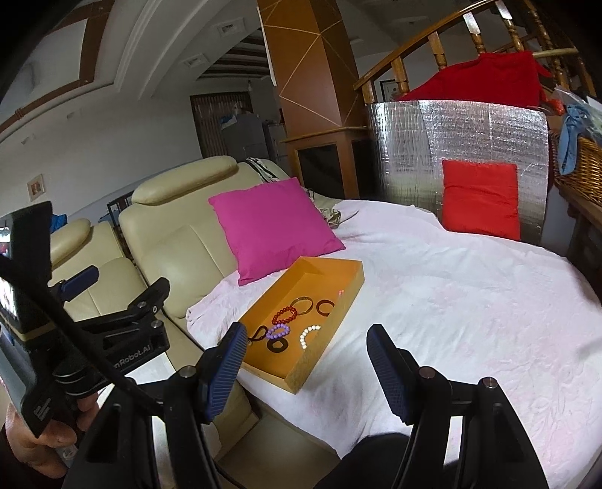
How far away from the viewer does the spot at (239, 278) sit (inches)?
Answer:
About 31.2 inches.
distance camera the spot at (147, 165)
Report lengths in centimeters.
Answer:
About 312.2 centimeters.
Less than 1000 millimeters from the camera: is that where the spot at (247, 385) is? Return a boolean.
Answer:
True
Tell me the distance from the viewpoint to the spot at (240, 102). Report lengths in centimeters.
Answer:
About 411.8 centimeters.
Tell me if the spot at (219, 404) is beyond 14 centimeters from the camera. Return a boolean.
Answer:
False
